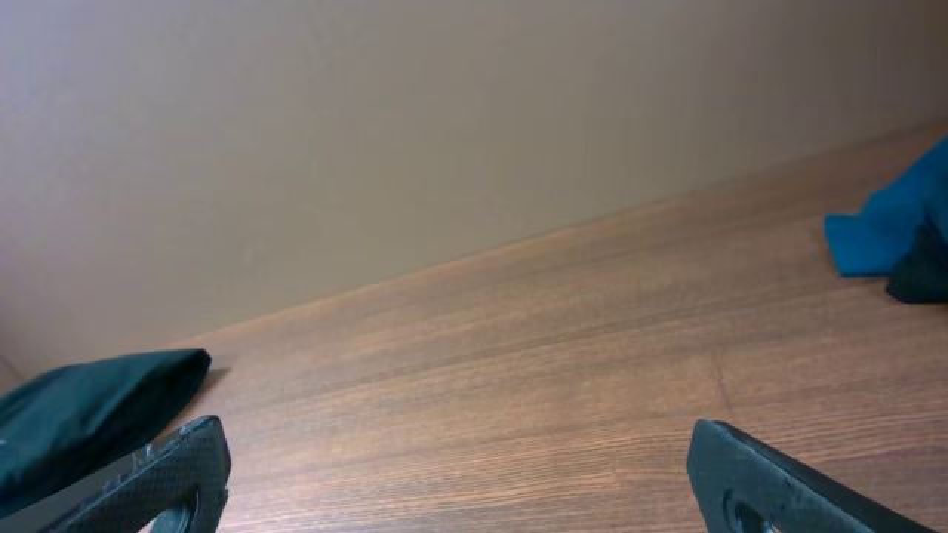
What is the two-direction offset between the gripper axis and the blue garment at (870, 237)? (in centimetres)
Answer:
right 31.3 centimetres; down 6.4 centimetres
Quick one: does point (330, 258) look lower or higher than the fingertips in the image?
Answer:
higher
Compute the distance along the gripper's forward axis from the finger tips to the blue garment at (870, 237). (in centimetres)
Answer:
27.9 centimetres
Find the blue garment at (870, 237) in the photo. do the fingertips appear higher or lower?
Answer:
lower
